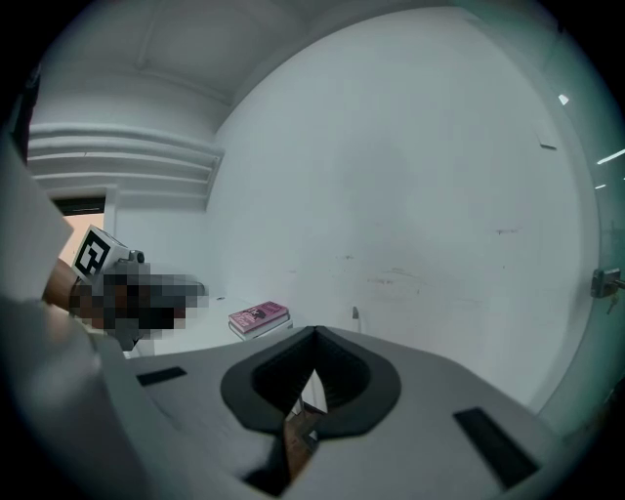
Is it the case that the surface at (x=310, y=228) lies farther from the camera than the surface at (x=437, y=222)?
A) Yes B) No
A
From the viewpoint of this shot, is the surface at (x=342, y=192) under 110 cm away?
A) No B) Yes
B
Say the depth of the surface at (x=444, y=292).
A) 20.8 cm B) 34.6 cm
B
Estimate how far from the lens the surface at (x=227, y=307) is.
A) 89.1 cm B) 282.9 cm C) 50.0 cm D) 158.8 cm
A
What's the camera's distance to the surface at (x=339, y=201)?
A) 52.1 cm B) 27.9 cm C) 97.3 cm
A
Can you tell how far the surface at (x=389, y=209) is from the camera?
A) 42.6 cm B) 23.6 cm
A
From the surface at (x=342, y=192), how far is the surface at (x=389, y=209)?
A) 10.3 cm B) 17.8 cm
B
